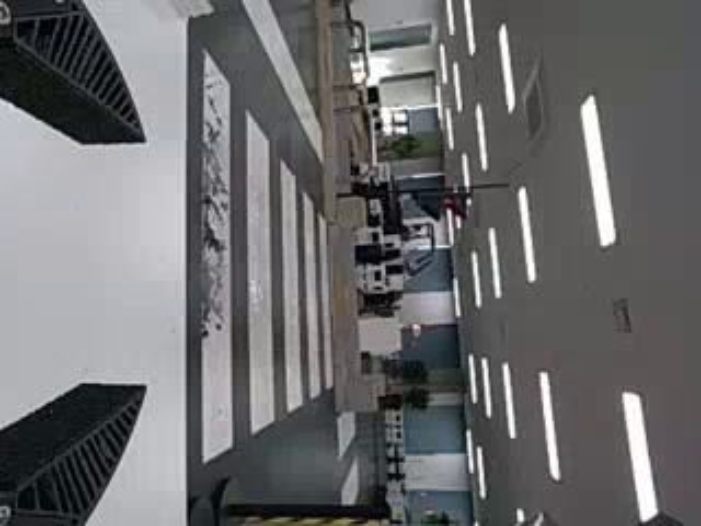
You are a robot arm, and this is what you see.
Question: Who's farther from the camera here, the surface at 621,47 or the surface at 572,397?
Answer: The surface at 572,397

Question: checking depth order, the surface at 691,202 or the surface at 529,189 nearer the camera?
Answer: The surface at 691,202

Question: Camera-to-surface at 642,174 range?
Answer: About 3.42 m

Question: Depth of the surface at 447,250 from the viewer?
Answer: About 14.03 m

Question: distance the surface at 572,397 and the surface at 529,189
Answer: About 2.60 m

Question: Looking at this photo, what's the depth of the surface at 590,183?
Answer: About 4.31 m

